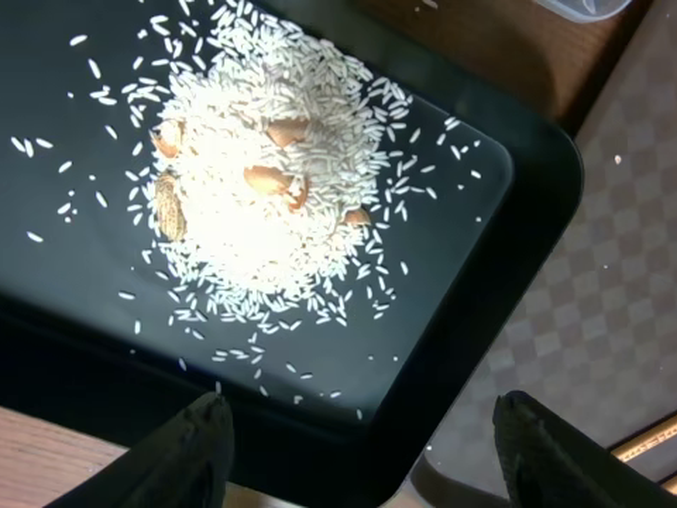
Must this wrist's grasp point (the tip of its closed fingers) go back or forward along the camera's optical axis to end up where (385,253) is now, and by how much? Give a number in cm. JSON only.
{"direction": "forward", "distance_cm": 11.2}

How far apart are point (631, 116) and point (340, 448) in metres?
0.208

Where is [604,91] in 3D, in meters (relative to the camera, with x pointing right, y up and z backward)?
(0.115, 0.070, -0.191)

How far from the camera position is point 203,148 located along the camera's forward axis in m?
0.187

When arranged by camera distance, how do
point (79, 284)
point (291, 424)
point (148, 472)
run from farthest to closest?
point (291, 424) > point (79, 284) > point (148, 472)

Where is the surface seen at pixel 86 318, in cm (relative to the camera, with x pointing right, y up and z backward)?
(-11.3, -2.9, -21.0)

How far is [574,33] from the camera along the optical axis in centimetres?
18.5

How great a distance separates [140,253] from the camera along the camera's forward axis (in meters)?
0.202

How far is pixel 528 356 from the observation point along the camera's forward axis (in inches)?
8.94

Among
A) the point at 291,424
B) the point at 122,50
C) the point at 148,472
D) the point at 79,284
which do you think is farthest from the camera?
the point at 291,424

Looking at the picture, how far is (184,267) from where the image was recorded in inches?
8.04

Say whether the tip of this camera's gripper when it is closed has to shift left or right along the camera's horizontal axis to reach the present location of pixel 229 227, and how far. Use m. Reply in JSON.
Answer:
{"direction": "left", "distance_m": 0.050}

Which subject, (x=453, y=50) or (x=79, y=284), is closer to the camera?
(x=453, y=50)

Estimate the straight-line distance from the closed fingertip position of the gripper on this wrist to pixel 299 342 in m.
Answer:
0.126

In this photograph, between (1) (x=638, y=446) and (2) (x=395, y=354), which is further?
(1) (x=638, y=446)

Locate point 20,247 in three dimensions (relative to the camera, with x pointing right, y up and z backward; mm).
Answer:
(-135, 3, -200)

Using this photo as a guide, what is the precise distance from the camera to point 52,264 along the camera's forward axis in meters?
0.203

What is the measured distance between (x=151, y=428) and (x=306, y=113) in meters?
0.146

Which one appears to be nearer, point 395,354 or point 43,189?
point 43,189

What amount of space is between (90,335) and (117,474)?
17.2 cm

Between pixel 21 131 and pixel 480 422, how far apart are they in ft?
0.813

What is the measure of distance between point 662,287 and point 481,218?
0.338 ft

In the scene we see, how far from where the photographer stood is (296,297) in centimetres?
21.1

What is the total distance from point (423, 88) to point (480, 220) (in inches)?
2.51

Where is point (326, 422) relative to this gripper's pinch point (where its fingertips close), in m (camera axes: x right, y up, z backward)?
(-0.010, -0.052, -0.138)

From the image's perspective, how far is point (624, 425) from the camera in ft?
0.795

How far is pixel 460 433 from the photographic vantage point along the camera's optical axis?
0.782ft
